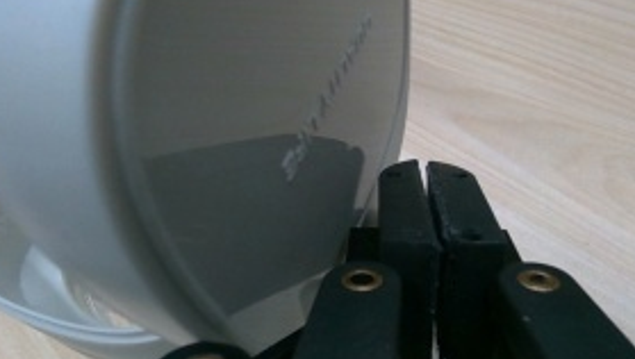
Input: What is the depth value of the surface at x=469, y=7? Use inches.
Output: I'd estimate 11.7 inches.
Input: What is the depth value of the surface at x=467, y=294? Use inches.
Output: I'd estimate 3.0 inches.
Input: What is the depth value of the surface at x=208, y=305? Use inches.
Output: I'd estimate 2.8 inches.
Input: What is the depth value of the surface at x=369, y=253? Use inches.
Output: I'd estimate 3.4 inches.
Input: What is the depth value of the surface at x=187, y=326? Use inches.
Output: I'd estimate 2.8 inches.
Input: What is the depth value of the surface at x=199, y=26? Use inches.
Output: I'd estimate 2.2 inches.
